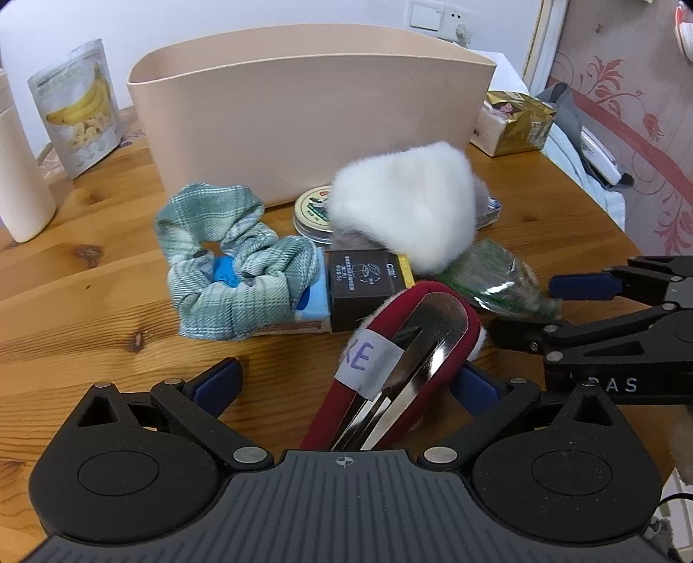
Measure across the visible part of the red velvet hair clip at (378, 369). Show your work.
True size ~ 4.0 cm
Edge pixels: (347, 344), (426, 409)
Size in pixels = sqrt((426 - 347)**2 + (409 - 344)**2) = 102 px
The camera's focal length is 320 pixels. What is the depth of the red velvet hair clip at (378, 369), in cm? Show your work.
Distance = focal length * true size / size in pixels = 320 * 4.0 / 102 = 12.5 cm
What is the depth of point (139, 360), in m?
0.153
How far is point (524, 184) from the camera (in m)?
0.298
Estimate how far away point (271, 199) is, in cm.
22.0
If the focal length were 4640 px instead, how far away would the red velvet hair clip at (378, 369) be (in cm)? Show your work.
Distance = focal length * true size / size in pixels = 4640 * 4.0 / 102 = 182.0 cm
